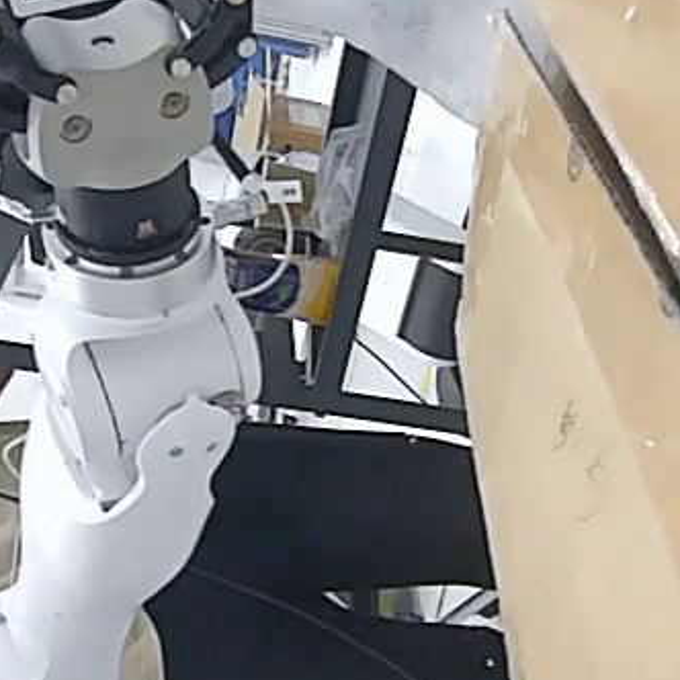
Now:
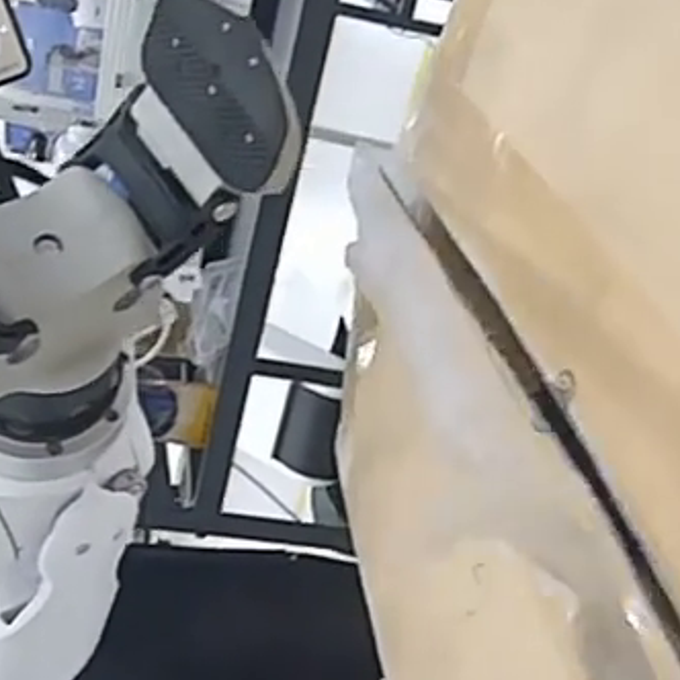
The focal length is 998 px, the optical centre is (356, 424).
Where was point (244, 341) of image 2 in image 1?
[368, 212]
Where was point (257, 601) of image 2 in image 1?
[375, 483]
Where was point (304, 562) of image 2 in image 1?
[423, 445]
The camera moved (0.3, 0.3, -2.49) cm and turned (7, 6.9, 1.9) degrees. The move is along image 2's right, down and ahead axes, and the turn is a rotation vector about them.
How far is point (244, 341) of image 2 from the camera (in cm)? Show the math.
Same point in image 1: (368, 212)
Lens distortion: small
Without the rotation = (368, 212) rotated by (-7, -6.9, -1.9) degrees = (243, 338)
Shift in y = 338 − 341 = -3 px, too small to triangulate
Depth by eye ≈ 78.6 cm
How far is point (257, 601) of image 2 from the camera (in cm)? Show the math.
Same point in image 1: (375, 483)
Lens distortion: small
Without the rotation = (375, 483) rotated by (-7, -6.9, -1.9) degrees = (258, 609)
Shift in y = 609 − 601 = 8 px, too small to triangulate
Depth by eye ≈ 97.3 cm
